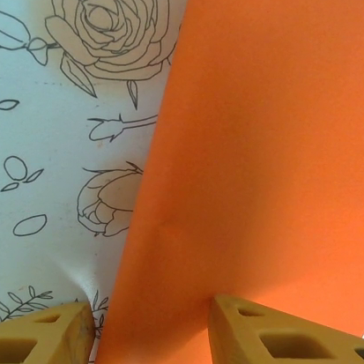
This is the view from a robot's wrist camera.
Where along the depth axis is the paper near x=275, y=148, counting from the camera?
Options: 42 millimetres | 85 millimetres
85 millimetres
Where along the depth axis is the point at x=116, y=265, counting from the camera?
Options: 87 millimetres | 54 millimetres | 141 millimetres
87 millimetres
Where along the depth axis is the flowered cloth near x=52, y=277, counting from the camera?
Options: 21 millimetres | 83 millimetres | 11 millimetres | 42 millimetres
83 millimetres
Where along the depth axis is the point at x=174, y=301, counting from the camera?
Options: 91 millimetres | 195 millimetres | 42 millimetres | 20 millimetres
91 millimetres
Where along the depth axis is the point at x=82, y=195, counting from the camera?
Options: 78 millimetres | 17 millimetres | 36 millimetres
78 millimetres
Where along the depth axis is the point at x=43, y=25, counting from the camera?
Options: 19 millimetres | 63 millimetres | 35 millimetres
63 millimetres
